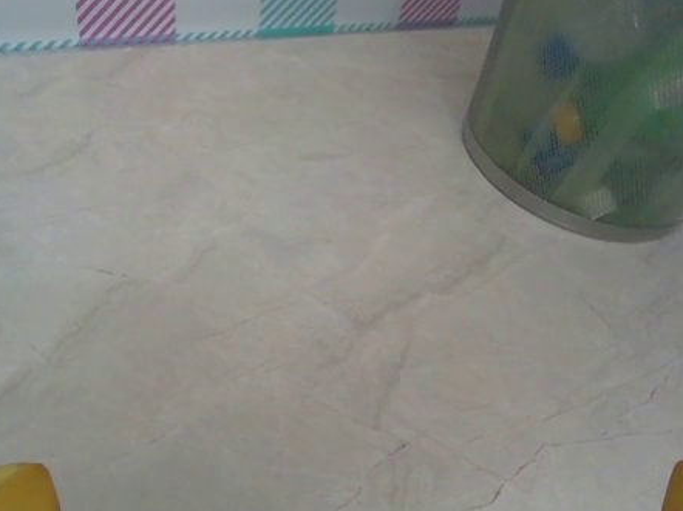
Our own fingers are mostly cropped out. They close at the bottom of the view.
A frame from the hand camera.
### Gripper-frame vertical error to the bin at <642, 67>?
Up: 0.020 meters

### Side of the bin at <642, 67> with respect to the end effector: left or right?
Right

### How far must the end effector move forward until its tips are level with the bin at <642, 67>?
0.335 meters

